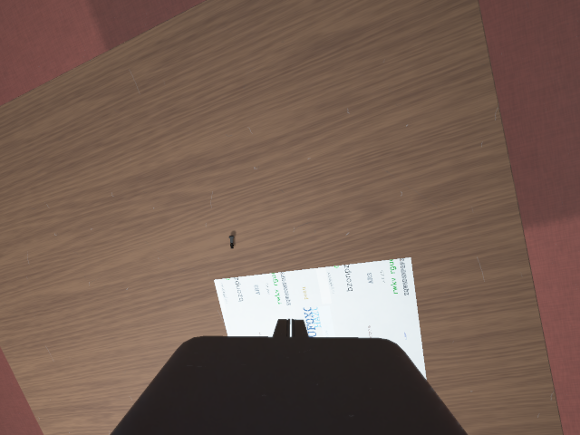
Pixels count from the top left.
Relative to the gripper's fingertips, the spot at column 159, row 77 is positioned 18.9 cm to the left, 24.8 cm up and 24.8 cm forward.
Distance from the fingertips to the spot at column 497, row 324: 36.2 cm.
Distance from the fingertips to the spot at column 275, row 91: 31.1 cm.
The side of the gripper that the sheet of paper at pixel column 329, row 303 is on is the right.
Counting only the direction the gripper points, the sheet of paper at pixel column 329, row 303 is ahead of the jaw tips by 25.0 cm.
